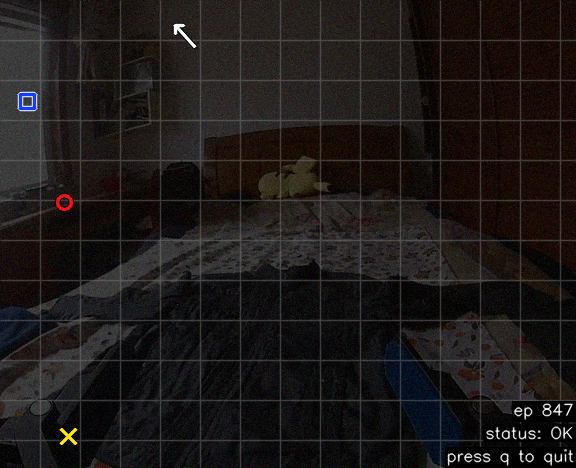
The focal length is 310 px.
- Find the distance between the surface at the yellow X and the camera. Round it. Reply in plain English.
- The photo places the surface at the yellow X at a depth of 5cm.
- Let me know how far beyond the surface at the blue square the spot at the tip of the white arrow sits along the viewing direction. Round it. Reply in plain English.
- The additional distance from the camera to the spot at the tip of the white arrow, beyond the surface at the blue square, is 60cm.
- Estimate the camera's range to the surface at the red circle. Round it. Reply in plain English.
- The depth at the surface at the red circle is 171cm.
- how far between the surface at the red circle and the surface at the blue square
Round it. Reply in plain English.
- The surface at the blue square lies at a distance from the surface at the red circle of about 84cm.
